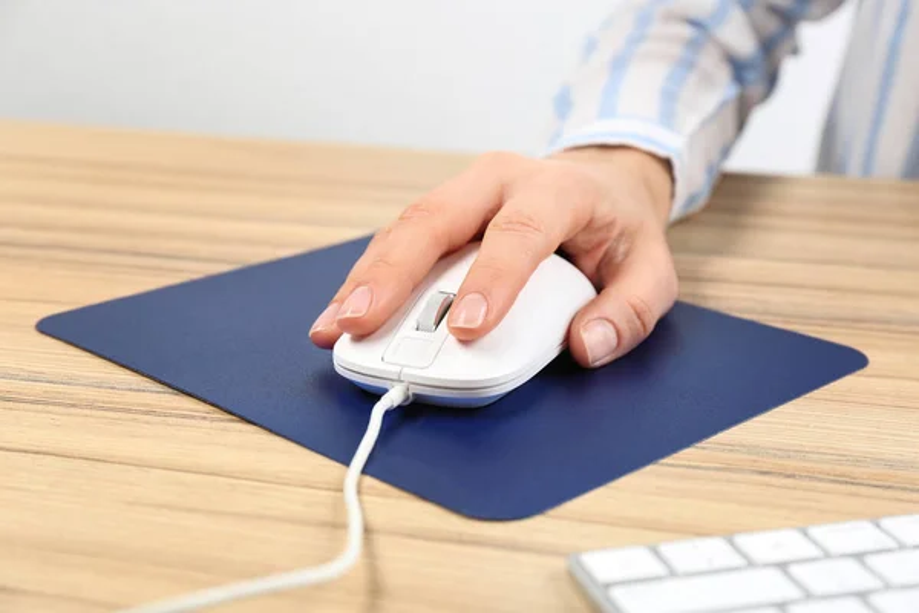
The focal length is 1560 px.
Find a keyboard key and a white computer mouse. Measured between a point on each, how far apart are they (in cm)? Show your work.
Keyboard key: at (777, 546), depth ≈ 39.2 cm
White computer mouse: at (477, 359), depth ≈ 46.9 cm
Offset across the image ≈ 8.7 cm
Depth offset = 46.9 - 39.2 = 7.7 cm
Straight-line distance = √(offset across the image² + depth offset²) = √(8.7² + 7.7²) = 11.6 cm
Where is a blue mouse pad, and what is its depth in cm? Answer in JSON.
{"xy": [437, 442], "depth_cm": 44.9}
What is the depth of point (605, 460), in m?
0.440
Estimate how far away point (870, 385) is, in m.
0.498
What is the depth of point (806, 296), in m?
0.586
